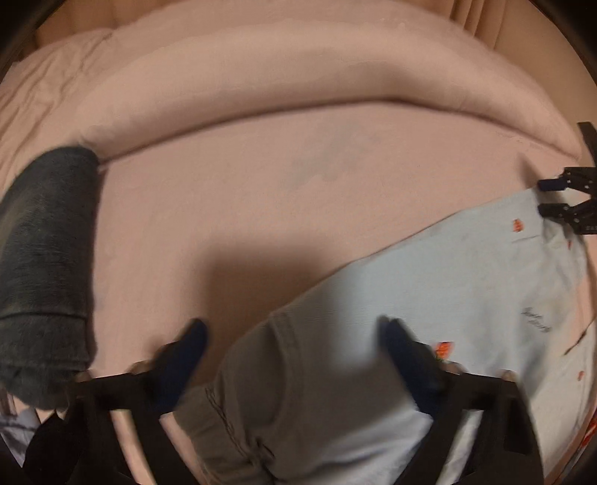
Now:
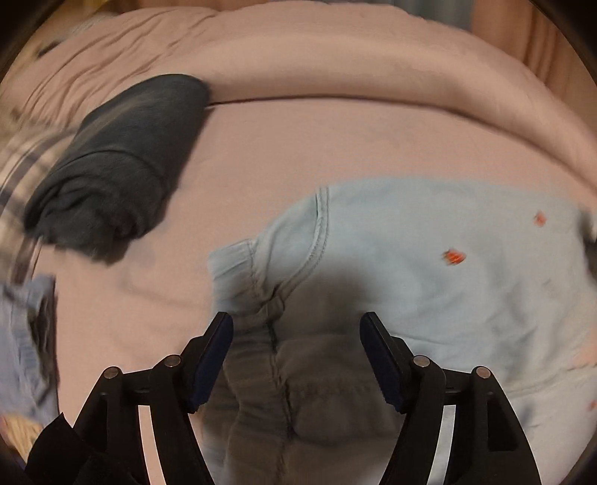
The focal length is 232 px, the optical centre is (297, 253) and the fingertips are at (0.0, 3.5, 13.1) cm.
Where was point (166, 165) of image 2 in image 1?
[71, 299]
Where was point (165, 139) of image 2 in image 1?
[56, 265]
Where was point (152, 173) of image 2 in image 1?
[61, 318]
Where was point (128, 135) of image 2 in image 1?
[19, 284]
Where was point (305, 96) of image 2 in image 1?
[205, 124]
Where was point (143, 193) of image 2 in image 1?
[64, 344]
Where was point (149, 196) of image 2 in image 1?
[71, 343]
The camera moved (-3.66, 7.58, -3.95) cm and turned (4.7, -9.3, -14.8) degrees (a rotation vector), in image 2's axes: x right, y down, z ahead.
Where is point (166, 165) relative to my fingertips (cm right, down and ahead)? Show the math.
Match in image 1: (71, 299)
Lens distortion: too large to triangulate
Depth by eye: about 18.2 cm
Right of the camera: about -12.4 cm
Down from the camera: about -8.3 cm
From the fingertips = (right, down, depth) - fingertips = (-12.4, -8.3, 18.2) - (0.0, 3.5, 13.1) = (-12.4, -11.8, 5.1) cm
Between the fingers? no
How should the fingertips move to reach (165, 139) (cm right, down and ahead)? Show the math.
Match in image 1: (56, 265)
Lens distortion: too large to triangulate
Depth by eye: about 17.7 cm
Right of the camera: about -12.7 cm
Down from the camera: about -11.0 cm
From the fingertips = (right, down, depth) - fingertips = (-12.7, -11.0, 17.7) - (0.0, 3.5, 13.1) = (-12.7, -14.5, 4.6) cm
Between the fingers? no
